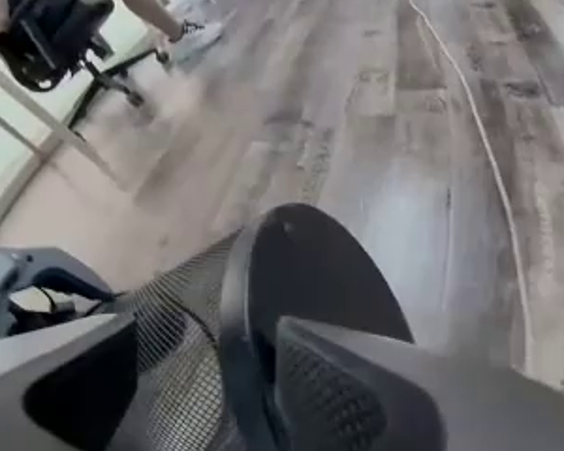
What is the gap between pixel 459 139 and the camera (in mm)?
461

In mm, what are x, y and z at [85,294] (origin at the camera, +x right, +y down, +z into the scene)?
(-202, 80, 253)

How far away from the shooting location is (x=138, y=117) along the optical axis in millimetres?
977

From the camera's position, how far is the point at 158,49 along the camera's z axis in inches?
46.26

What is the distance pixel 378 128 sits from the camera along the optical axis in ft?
1.75

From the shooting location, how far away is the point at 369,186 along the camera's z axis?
47.9 centimetres

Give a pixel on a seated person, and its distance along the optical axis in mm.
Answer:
(29, 0), 625 mm

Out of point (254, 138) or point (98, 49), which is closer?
point (254, 138)

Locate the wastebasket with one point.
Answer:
(172,388)

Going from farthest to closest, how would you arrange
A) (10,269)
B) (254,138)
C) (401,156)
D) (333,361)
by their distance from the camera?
(254,138)
(401,156)
(10,269)
(333,361)

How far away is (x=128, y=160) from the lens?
0.82m

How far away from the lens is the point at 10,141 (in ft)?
3.86

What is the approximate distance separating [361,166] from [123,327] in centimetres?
48.7

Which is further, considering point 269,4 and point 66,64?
point 269,4

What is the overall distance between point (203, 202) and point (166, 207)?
4.29 inches

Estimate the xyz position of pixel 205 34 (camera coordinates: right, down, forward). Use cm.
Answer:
(-31.0, -86.2, 107.4)

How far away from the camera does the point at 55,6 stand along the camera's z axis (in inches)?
27.30

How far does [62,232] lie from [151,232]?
427mm

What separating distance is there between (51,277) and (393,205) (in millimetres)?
463
